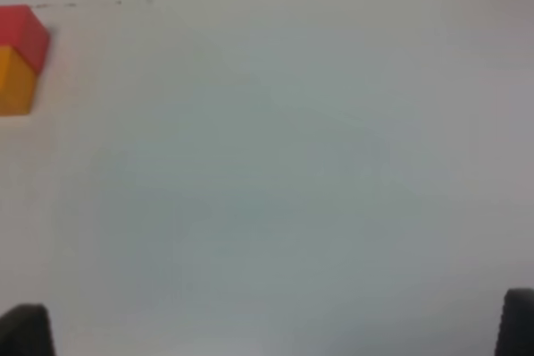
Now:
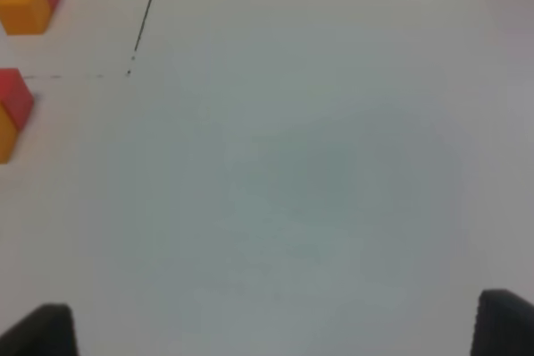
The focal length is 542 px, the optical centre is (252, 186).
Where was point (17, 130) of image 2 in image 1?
[35, 74]
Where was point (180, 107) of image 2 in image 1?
[210, 43]
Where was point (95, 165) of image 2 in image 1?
[121, 116]
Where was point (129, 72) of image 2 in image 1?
out of view
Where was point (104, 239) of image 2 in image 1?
[135, 205]
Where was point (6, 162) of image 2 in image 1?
[27, 112]
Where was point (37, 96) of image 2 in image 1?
[52, 30]
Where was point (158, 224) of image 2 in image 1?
[189, 189]
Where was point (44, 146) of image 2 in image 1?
[65, 93]
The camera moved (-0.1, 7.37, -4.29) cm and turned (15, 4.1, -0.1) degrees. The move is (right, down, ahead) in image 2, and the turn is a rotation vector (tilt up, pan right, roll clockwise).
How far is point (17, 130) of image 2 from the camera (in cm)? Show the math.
In image 1: (35, 74)
Lens distortion: small
Corrected for the turn = (35, 74) rotated by (-15, -4.1, 0.1) degrees = (-7, 216)
Parallax in y = 216 − 130 = 86 px
Pixels from centre = 216 − 186 = 30 px
Depth = (focal length × move down − pixels from centre × move ahead) / parallax = (542 × 7.37 − 30 × (-4.29)) / 86 = (3994.54 − (-128.7)) / 86 = 4123.24 / 86 = 47.9 cm
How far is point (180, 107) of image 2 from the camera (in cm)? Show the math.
In image 1: (210, 43)
Lens distortion: small
Corrected for the turn = (210, 43) rotated by (-15, -4.1, 0.1) degrees = (173, 187)
Parallax in y = 187 − 107 = 80 px
Pixels from centre = 187 − 186 = 1 px
Depth = (focal length × move down − pixels from centre × move ahead) / parallax = (542 × 7.37 − 1 × (-4.29)) / 80 = (3994.54 − (-4.29)) / 80 = 3998.83 / 80 = 50.0 cm
